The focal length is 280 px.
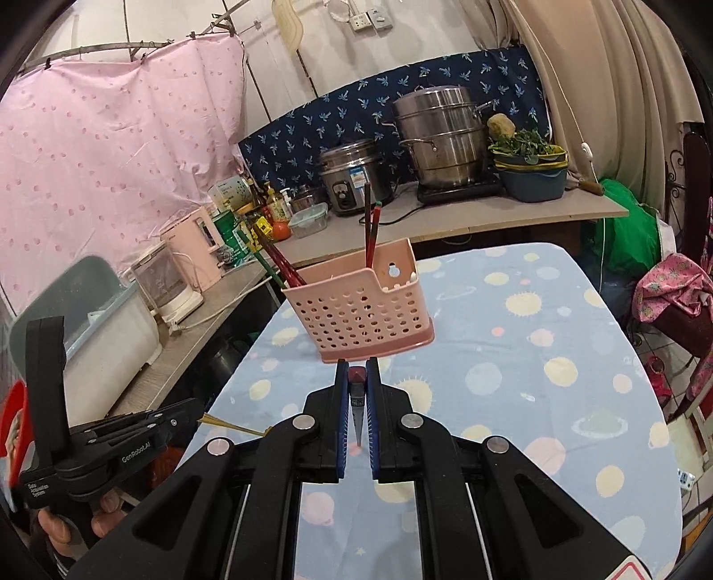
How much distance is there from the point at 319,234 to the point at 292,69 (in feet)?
3.042

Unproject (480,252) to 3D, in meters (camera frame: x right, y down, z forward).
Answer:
(0.271, -0.105, 0.565)

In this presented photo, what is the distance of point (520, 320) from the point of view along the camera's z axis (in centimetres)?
36.2

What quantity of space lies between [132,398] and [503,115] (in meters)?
1.331

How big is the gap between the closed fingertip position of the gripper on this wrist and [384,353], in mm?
290

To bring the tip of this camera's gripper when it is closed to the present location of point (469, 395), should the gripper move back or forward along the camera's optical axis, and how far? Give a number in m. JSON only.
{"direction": "forward", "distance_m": 0.169}

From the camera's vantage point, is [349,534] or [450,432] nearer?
[349,534]

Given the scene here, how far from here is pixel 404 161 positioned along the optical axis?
111.6cm

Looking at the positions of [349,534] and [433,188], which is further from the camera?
[433,188]

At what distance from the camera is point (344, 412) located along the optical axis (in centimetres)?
8.7

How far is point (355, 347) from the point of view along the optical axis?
1.364 ft

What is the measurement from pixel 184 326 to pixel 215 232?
1.164 ft

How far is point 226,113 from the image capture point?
1015 millimetres

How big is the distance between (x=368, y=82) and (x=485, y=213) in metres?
0.775

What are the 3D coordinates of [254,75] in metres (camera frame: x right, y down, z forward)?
(-0.550, -1.180, 1.019)

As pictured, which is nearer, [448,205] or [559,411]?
[559,411]

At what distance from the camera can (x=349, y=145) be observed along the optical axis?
87.0 centimetres

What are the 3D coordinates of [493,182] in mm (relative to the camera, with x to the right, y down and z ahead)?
(420, -363, 728)

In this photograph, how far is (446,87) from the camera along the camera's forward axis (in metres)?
0.604

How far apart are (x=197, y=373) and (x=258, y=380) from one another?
395 millimetres

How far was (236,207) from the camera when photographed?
1.186 meters

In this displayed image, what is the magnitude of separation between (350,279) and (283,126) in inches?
45.01

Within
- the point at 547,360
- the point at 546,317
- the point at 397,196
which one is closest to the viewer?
the point at 547,360

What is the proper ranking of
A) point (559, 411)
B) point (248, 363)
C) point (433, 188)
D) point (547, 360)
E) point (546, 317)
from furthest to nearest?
point (433, 188) → point (248, 363) → point (546, 317) → point (547, 360) → point (559, 411)

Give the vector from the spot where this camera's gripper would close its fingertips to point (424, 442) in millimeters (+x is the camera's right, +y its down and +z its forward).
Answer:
(17, 3, -61)

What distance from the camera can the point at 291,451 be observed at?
6.4 centimetres

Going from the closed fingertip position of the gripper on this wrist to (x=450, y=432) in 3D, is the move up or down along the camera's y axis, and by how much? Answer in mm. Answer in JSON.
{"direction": "down", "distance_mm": 111}
